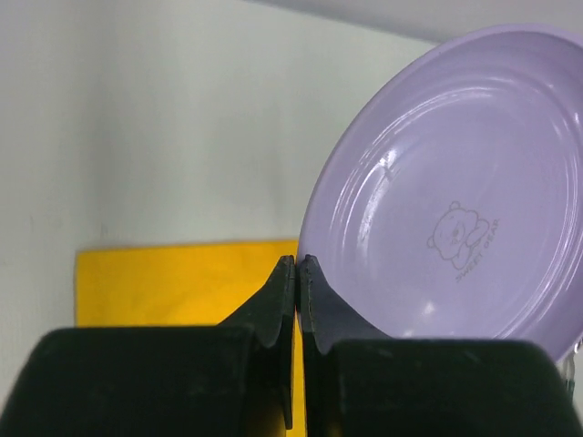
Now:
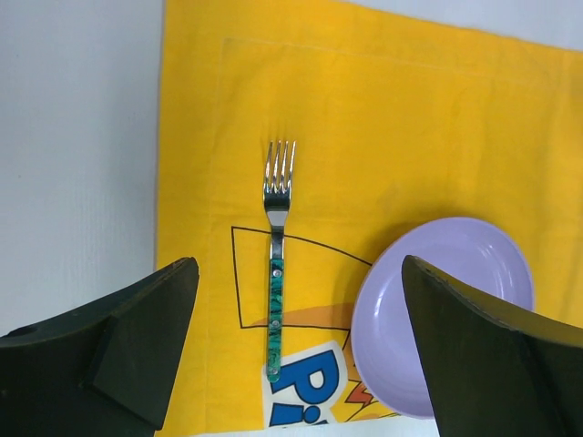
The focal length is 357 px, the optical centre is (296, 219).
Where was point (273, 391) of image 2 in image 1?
out of view
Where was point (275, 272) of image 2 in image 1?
out of view
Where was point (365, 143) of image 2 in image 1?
hidden
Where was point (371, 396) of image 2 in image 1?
out of view
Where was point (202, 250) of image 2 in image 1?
out of view
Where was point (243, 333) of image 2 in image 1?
out of view
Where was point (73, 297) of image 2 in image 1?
out of view
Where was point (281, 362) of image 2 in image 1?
out of view
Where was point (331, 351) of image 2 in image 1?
out of view
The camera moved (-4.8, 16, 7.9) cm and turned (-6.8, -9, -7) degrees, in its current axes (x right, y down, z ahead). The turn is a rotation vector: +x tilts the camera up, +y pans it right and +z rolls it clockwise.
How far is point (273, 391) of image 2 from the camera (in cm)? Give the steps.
Match in image 1: out of view, so can't triangulate
Estimated depth ≈ 32.9 cm
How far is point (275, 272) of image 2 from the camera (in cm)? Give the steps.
Match in image 1: out of view, so can't triangulate
Estimated depth ≈ 30.7 cm
